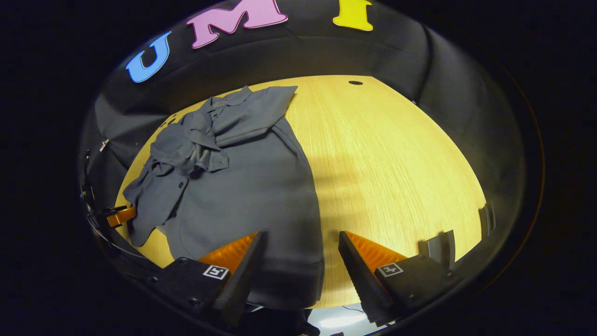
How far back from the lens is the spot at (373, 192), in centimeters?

17.4 cm

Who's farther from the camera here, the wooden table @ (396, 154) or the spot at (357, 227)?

The wooden table @ (396, 154)

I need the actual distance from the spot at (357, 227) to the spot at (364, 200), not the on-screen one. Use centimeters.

4.0 cm

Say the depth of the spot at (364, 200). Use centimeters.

17.0 cm

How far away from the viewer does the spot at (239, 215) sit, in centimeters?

17.8 cm

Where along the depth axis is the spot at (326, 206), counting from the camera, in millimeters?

174 mm

